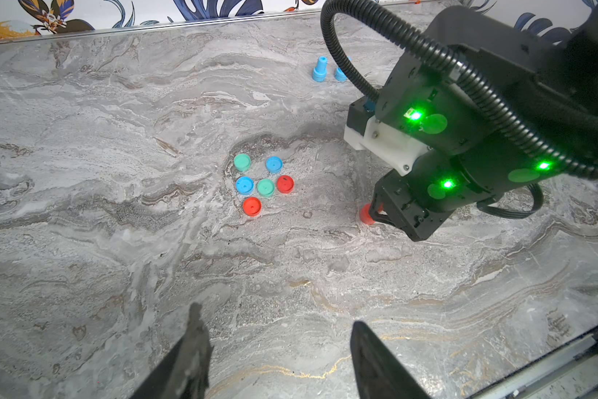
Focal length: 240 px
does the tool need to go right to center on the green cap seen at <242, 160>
No
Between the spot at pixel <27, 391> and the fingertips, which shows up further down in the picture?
The spot at pixel <27, 391>
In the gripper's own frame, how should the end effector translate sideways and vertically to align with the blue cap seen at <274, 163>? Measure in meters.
Left by 0.008 meters and down by 0.042 meters
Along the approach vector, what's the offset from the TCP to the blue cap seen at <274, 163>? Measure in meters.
0.306 meters
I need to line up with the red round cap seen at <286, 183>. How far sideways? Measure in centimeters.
Right by 1.0 centimeters
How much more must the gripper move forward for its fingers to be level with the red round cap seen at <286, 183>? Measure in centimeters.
28.1 centimeters
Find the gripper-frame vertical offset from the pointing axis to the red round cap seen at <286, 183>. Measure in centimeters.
Down by 6.3 centimeters
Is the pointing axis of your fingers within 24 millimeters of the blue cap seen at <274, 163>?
No
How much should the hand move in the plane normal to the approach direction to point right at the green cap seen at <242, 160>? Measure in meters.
Left by 0.058 meters and down by 0.038 meters
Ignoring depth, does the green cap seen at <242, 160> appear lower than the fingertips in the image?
No
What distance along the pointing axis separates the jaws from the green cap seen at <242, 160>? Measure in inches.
12.1 inches
